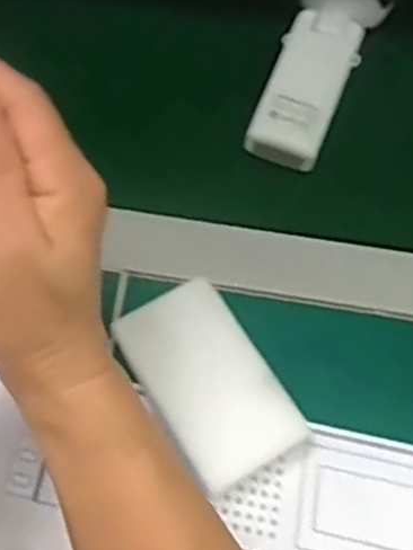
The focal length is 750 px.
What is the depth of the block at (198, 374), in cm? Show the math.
Edge pixels: (156, 297), (263, 467)
True span: about 10.5 cm
Apparent span = sqrt((263 - 156)^2 + (467 - 297)^2) = 201 px
Depth = focal length * true span / apparent span = 750 * 10.5 / 201 = 39.2 cm
